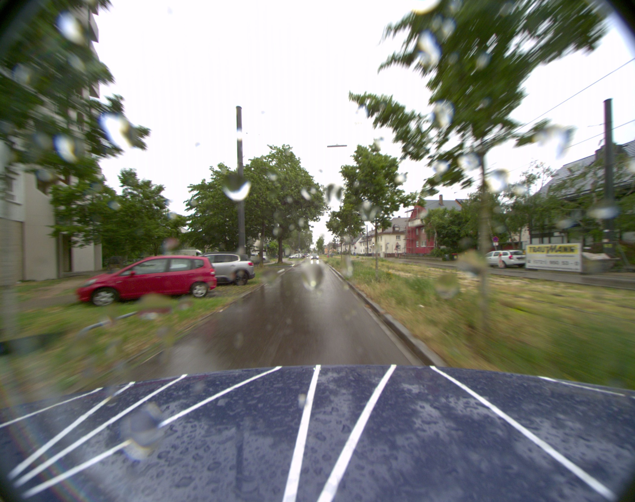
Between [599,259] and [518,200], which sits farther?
[518,200]

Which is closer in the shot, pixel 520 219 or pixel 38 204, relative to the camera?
pixel 38 204

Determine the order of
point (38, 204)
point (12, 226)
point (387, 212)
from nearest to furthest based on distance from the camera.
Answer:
point (387, 212) → point (12, 226) → point (38, 204)

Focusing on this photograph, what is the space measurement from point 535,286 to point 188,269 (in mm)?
15133

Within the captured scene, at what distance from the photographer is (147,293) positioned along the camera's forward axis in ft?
23.1

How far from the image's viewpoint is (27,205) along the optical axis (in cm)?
1143

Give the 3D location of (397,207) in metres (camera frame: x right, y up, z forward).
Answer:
(3.11, 1.83, 8.76)

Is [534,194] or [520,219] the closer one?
[520,219]

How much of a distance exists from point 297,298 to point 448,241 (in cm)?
3540

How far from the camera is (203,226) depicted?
2697 cm

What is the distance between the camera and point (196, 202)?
24.7 meters

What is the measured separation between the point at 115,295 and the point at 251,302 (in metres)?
4.04

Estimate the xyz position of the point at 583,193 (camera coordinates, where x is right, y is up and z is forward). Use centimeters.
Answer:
(2032, 458, 1709)

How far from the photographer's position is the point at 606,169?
47.6 feet

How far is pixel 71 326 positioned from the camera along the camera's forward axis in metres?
3.77

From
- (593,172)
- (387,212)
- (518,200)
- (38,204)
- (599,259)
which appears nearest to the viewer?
(387,212)

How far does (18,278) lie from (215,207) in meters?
10.1

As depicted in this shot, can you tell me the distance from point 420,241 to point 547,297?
41.6 meters

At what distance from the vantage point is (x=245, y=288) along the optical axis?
35.8 ft

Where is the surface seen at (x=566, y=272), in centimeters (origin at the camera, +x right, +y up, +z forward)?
(1687, -128, 1520)

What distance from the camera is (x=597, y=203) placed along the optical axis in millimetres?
16055

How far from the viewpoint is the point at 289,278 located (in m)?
15.4

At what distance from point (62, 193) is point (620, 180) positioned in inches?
1363
